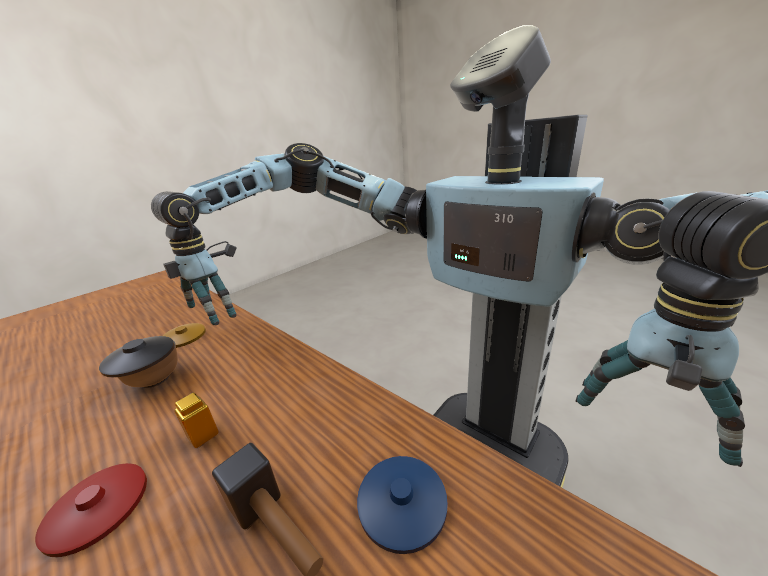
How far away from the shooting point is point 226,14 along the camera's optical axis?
7.819 ft

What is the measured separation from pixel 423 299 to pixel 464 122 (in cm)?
235.6

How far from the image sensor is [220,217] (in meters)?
2.69

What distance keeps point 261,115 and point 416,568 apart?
10.604 feet

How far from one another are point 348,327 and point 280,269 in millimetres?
1399

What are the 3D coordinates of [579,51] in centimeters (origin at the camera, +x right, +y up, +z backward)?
(171.9, 208.0, -273.7)

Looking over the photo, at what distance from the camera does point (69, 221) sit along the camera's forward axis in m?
2.00

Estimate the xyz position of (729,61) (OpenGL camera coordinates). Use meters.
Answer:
(2.486, 1.630, -2.239)

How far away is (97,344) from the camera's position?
0.74 m

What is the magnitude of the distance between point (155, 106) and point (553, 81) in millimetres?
3357

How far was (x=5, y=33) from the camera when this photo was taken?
1.66 m

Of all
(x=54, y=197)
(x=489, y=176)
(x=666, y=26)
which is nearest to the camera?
(x=489, y=176)

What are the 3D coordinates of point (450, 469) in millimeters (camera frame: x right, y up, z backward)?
(86, -234, -401)

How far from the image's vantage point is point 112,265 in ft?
7.26

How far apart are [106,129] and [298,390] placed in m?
2.53

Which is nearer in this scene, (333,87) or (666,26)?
(666,26)

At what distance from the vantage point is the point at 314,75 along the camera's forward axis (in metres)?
3.04

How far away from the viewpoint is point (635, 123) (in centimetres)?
267.5

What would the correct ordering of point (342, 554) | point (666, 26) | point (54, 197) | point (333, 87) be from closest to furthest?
point (342, 554) → point (54, 197) → point (666, 26) → point (333, 87)

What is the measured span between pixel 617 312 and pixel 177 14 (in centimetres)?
368.6

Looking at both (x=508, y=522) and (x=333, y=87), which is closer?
(x=508, y=522)

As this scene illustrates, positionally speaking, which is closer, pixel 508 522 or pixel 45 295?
pixel 508 522

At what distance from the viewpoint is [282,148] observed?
2966mm
